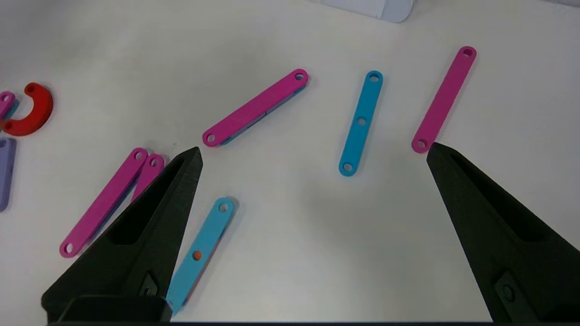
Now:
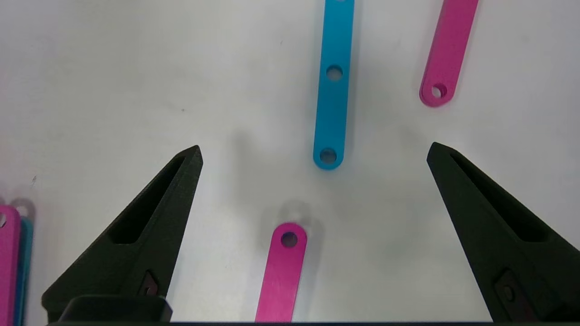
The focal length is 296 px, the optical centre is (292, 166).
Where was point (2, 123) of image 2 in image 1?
[164, 113]
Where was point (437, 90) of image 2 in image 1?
[422, 143]
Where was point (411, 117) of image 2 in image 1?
[404, 156]
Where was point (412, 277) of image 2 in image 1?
[386, 253]
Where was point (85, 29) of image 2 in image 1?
[223, 70]
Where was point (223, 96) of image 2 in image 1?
[293, 122]
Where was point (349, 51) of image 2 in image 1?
[372, 110]
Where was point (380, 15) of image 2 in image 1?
[396, 94]
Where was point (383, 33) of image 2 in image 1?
[396, 104]
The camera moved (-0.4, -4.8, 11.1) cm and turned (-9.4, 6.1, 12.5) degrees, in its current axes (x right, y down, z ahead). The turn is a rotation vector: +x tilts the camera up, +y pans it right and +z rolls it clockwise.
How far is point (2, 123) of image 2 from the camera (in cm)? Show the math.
In image 1: (164, 113)
Lens distortion: small
Corrected for the turn = (164, 113) rotated by (9.4, -6.1, -12.5) degrees = (104, 93)
Shift in x = 104 − 2 = 102 px
Pixels from centre = 104 − 292 = -188 px
Depth = (focal length × move right − pixels from centre × move ahead) ÷ shift = (296 × (-0.4) − (-188) × 11.1) ÷ 102 = (-118.4 − (-2086.8)) ÷ 102 = 1968.4 ÷ 102 = 19.3 cm
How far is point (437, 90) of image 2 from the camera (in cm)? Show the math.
In image 1: (422, 143)
Lens distortion: small
Corrected for the turn = (422, 143) rotated by (9.4, -6.1, -12.5) degrees = (377, 71)
Shift in x = 377 − 437 = -60 px
Pixels from centre = 377 − 292 = 85 px
Depth = (focal length × move right − pixels from centre × move ahead) ÷ shift = (296 × (-0.4) − 85 × 11.1) ÷ (-60) = (-118.4 − 943.5) ÷ (-60) = -1061.9 ÷ (-60) = 17.7 cm
